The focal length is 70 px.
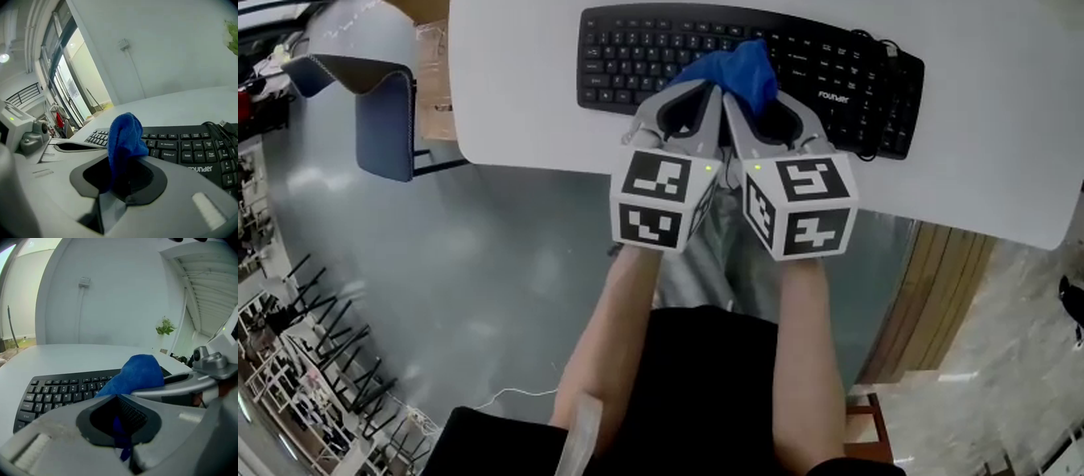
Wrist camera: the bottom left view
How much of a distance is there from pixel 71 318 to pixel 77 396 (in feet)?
1.975

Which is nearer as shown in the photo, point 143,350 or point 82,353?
point 82,353

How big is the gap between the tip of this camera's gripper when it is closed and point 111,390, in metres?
0.019

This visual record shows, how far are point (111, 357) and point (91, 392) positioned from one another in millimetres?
239

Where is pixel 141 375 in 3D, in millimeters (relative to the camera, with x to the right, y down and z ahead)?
(30, 24, 90)

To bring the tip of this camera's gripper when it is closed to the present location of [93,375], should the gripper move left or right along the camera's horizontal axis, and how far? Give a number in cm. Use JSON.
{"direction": "left", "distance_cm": 6.5}

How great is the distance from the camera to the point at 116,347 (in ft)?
1.736

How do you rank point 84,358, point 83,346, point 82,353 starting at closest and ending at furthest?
point 84,358, point 82,353, point 83,346

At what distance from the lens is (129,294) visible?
0.573 m

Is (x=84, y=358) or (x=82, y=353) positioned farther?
(x=82, y=353)

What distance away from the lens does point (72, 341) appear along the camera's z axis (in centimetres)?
53.5

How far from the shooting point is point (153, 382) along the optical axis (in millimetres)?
86

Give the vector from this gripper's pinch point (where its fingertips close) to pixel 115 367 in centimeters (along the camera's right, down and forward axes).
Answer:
(-1.8, -1.5, 16.1)

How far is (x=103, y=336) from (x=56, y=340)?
16.77 inches

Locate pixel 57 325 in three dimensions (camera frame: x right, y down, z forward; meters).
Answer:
(-0.483, -0.255, 0.421)

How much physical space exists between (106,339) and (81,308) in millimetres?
358

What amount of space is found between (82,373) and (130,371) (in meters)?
0.126

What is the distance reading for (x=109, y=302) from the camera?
0.532 m

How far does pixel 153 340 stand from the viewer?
99.6 cm

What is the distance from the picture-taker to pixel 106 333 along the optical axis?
64.9 centimetres

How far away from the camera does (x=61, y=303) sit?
36.6cm

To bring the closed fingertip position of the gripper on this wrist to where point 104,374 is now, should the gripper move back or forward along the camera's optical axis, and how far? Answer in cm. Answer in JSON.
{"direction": "forward", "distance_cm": 6.4}

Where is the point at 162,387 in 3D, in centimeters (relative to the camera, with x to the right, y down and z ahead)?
(5.0, 3.5, 7.1)

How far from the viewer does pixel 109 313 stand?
58.2cm

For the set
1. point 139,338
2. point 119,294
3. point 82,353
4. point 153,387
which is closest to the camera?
point 153,387

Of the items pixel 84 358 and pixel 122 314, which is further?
pixel 122 314

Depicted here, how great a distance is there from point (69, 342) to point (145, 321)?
863 mm
